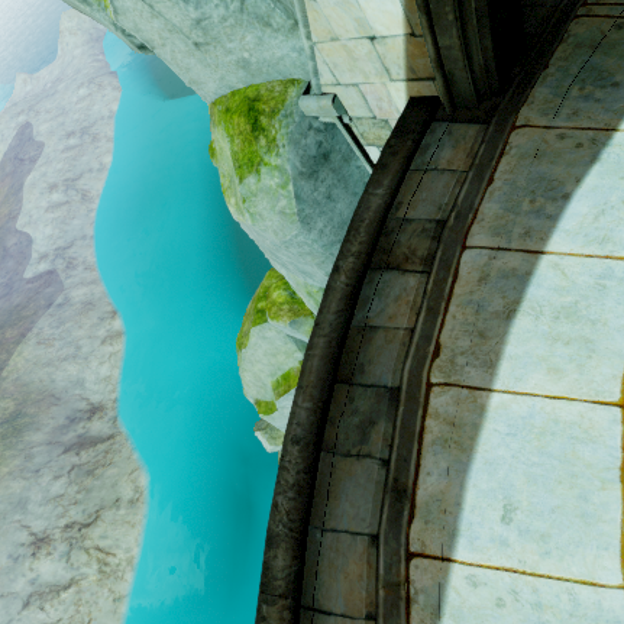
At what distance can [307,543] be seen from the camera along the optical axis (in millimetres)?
2872

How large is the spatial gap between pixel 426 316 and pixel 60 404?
3157 centimetres

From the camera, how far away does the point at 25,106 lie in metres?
55.0

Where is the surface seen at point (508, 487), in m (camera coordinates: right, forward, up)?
(1.06, 2.37, -0.95)

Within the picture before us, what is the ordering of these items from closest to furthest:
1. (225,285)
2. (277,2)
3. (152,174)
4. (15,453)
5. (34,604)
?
(277,2), (34,604), (15,453), (225,285), (152,174)

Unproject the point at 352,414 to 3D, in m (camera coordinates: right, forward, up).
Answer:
(0.28, 3.08, -0.70)

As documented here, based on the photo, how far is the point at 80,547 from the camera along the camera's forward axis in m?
23.8

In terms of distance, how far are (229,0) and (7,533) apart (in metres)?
28.2

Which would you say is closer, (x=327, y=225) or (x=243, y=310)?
(x=327, y=225)

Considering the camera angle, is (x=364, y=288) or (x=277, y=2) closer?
(x=364, y=288)

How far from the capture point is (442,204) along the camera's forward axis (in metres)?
3.39

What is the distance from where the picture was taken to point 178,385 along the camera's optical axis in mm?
28292

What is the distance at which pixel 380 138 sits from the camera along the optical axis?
15.5 feet

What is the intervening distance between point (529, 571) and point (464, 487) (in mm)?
507

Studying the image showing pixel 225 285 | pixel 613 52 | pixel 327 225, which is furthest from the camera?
pixel 225 285

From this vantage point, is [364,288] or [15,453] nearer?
[364,288]

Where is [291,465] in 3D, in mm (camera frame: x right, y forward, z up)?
(-129, 3080, -1041)

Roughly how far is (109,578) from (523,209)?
27243 mm

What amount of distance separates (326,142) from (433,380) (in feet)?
12.4

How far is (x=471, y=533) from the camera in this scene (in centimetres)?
237

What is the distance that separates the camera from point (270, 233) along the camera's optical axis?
595 cm

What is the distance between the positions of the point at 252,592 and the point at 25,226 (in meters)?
36.3

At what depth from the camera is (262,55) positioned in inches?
202
